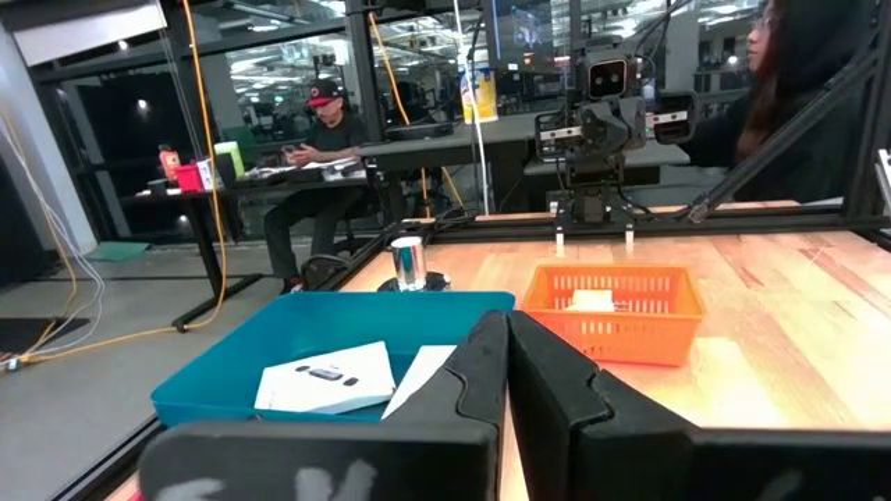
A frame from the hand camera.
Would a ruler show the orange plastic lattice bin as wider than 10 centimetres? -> Yes
